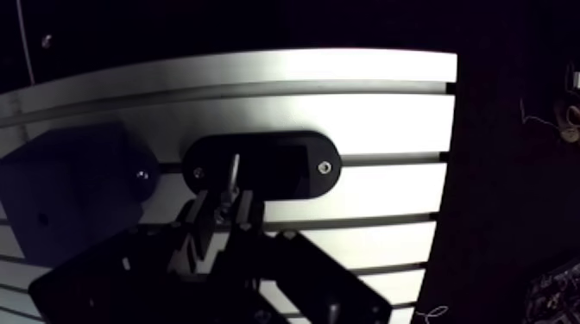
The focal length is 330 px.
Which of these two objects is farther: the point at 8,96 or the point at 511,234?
the point at 511,234

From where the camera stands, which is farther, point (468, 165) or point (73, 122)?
point (468, 165)

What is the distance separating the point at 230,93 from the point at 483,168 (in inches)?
55.18

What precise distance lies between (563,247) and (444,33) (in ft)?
5.087

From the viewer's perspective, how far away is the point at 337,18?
105.9 centimetres

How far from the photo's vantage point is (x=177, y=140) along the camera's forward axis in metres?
0.212

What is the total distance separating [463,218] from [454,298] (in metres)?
0.543

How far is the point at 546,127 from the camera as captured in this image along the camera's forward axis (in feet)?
3.936

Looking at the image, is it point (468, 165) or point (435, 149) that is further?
point (468, 165)

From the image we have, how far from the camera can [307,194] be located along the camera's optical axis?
0.698ft

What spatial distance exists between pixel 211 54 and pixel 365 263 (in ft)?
0.636

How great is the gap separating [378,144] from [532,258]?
76.59 inches

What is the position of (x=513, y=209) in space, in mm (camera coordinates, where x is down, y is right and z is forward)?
(194, 1134, 1358)

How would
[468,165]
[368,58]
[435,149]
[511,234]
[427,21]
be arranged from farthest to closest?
[511,234]
[468,165]
[427,21]
[435,149]
[368,58]

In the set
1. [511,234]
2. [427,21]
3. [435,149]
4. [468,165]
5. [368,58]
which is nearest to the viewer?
[368,58]

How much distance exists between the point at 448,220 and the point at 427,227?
1304mm

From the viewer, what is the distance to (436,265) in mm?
1473

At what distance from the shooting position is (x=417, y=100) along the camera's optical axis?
0.664 ft

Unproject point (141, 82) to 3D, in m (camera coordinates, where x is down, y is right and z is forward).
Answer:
(-0.058, -0.094, 0.196)

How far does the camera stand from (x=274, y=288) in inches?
10.47

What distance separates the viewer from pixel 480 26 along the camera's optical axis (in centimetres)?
105.1

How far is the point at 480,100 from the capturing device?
3.818ft

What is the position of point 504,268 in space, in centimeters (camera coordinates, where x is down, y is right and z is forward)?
(54.6, 122.0, 150.0)
